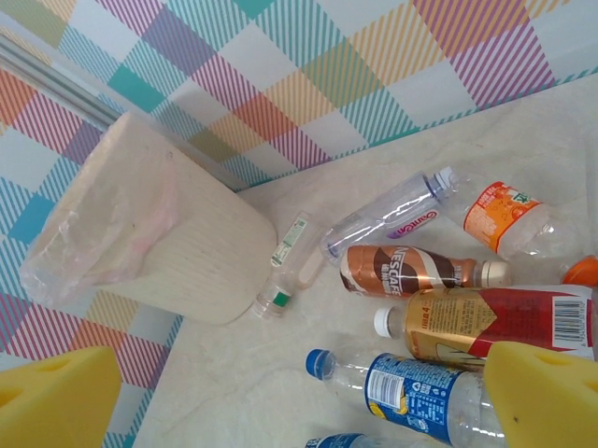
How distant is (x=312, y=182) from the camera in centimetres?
65.7

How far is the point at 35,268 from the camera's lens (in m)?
0.44

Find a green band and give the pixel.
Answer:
(281, 299)

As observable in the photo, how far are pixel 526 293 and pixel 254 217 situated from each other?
43.2cm

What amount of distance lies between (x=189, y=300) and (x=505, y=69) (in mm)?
519

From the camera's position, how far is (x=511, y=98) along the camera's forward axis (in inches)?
17.91

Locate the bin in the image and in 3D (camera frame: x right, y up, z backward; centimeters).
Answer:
[140,233], at (-19.3, -1.1, -45.8)

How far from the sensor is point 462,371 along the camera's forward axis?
0.29 meters

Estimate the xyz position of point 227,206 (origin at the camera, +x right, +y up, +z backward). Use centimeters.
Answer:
(-10.4, 2.9, -57.1)

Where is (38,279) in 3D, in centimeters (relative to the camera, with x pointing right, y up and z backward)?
(-31.0, -6.6, -44.0)

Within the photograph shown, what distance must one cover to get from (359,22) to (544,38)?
0.647 ft

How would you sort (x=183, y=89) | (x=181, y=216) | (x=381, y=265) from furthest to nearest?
(x=183, y=89)
(x=181, y=216)
(x=381, y=265)

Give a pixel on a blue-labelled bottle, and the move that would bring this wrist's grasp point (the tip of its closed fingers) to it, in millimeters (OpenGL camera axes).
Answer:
[420,387], offset (99, -94, -196)

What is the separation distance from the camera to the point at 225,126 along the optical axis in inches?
26.99

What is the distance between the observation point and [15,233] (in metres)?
0.63

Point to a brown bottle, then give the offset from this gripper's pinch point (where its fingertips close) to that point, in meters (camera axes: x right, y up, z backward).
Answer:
(406, 269), offset (0.109, -0.008, -0.269)

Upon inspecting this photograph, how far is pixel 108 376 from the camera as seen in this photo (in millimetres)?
90

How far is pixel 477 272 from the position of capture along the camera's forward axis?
12.96 inches

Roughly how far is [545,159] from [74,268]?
54.9 centimetres

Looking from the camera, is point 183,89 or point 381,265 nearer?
point 381,265

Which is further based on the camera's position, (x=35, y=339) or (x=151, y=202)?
(x=35, y=339)
